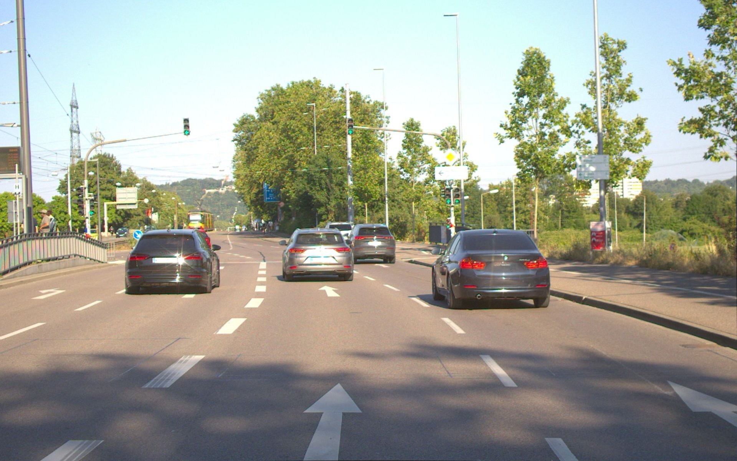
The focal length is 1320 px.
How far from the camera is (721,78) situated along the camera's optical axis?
31089 millimetres

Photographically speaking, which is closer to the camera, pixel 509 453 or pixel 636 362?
pixel 509 453

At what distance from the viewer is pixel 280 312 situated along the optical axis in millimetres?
22607

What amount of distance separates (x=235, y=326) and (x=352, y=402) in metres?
8.48

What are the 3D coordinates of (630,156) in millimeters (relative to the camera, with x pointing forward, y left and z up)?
(44953, -9025, 2335)

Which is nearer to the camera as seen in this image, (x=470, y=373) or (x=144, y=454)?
(x=144, y=454)

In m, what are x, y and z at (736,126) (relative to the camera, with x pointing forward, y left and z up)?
(31.37, -8.82, 2.34)

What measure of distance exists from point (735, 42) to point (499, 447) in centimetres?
2386

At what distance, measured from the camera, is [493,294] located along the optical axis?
22.5 meters

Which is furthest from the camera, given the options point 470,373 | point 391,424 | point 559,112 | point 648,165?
point 559,112

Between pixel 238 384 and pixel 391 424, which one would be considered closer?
pixel 391 424

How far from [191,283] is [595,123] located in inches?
808

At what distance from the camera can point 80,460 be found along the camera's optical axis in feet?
28.6

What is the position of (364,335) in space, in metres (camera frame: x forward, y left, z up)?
(18.01, 0.02, -1.50)

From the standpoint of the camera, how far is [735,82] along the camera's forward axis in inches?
1226

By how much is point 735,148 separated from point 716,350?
16095mm

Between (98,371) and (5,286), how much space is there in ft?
58.9

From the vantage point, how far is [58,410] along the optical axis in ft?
36.1

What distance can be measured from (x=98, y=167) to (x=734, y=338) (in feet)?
160

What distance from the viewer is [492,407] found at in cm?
1106

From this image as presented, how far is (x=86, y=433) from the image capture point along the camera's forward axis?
979cm

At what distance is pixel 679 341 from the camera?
1682 cm

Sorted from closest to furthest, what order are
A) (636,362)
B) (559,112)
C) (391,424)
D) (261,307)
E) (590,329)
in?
(391,424) < (636,362) < (590,329) < (261,307) < (559,112)
